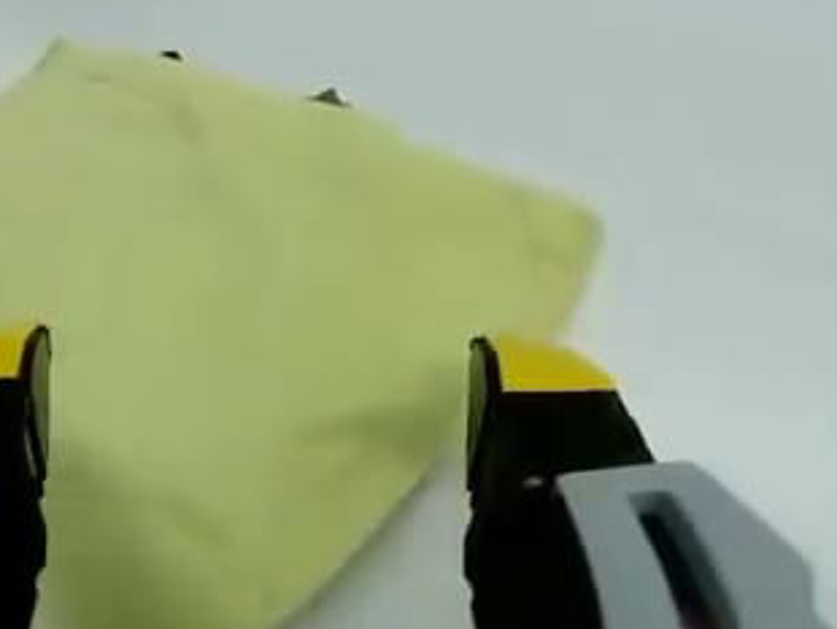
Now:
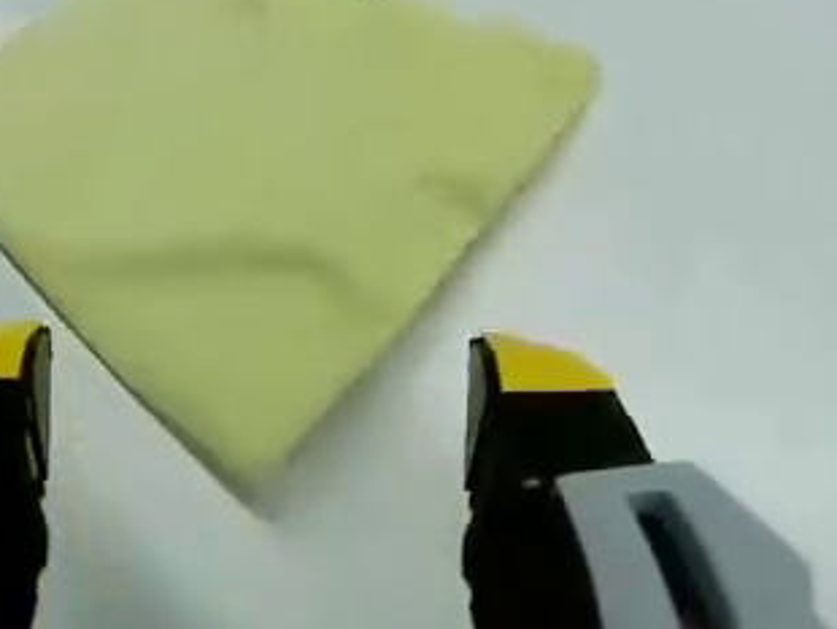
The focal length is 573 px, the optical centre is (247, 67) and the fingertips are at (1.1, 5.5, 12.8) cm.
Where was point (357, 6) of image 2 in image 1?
[311, 128]
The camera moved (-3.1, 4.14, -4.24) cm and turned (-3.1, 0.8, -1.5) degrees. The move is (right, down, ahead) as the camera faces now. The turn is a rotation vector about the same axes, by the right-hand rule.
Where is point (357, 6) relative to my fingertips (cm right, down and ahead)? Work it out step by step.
Match in image 1: (311, 128)
Lens distortion: small
Corrected for the turn = (311, 128) rotated by (3.1, -0.8, 1.5) degrees = (301, 98)
Shift in y = 98 - 6 = 92 px
Pixels from centre = 98 - 67 = 31 px
Depth = (focal length * move down - pixels from centre * move ahead) / shift = (573 * 4.14 - 31 * (-4.24)) / 92 = (2372.22 - (-131.44)) / 92 = 2503.66 / 92 = 27.2 cm
Right of the camera = (x - centre x) * depth / focal length = (357 - 247) * 27.2 / 573 = 5.2 cm
Down from the camera = (y - centre y) * depth / focal length = (6 - 67) * 27.2 / 573 = -2.9 cm
From the fingertips = (right, down, depth) - fingertips = (5.2, -2.9, 27.2) - (1.1, 5.5, 12.8) = (4.1, -8.4, 14.4) cm
Between the fingers? no
